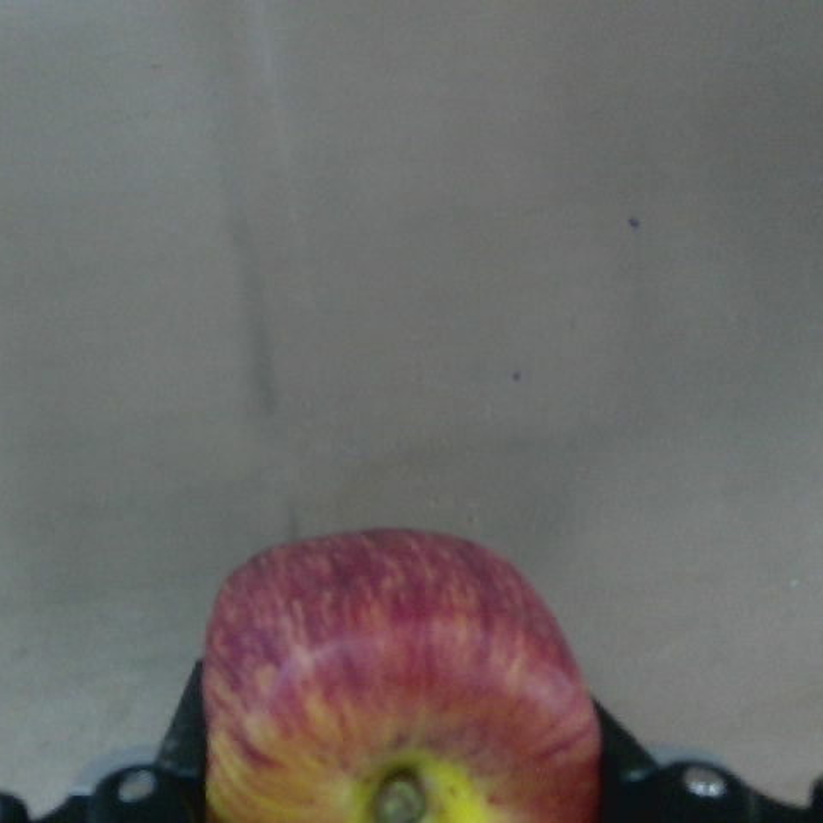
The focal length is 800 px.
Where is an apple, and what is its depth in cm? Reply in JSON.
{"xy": [393, 681], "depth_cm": 11.5}
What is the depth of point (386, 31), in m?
0.20
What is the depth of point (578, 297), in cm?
19.9
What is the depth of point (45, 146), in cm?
19.9
